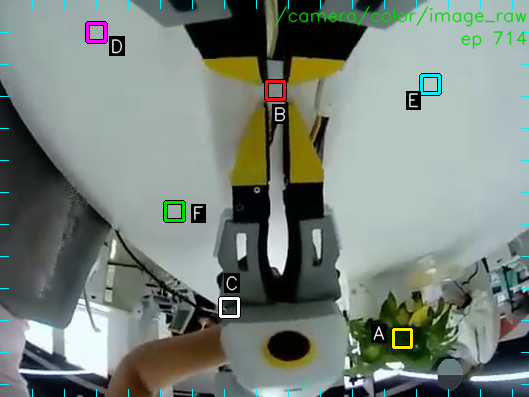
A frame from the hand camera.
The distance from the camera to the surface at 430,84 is 4.9 inches.
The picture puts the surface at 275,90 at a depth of 5.0 inches.
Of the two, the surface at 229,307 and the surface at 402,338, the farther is the surface at 402,338.
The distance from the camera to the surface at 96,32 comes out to 3.5 inches.
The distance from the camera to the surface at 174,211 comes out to 10.4 inches.
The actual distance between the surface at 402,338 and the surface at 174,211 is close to 23.5 inches.
